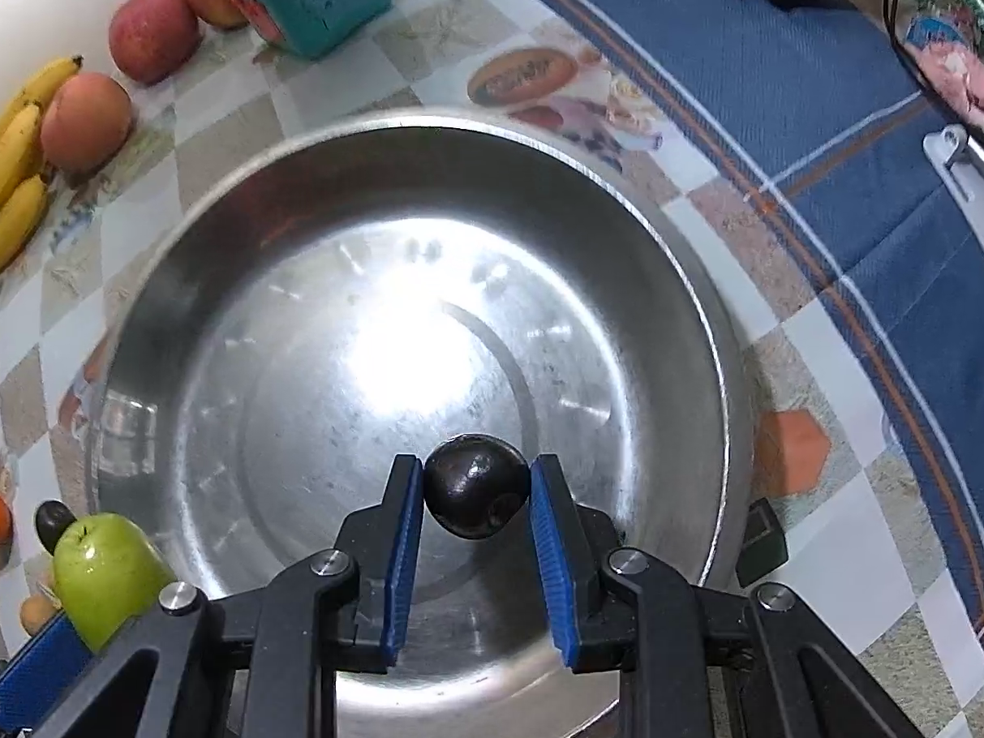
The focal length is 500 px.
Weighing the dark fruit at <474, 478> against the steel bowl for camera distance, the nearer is the dark fruit.
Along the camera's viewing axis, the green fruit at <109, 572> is 9 centimetres out.
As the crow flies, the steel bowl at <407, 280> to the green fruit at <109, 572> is 14 centimetres.
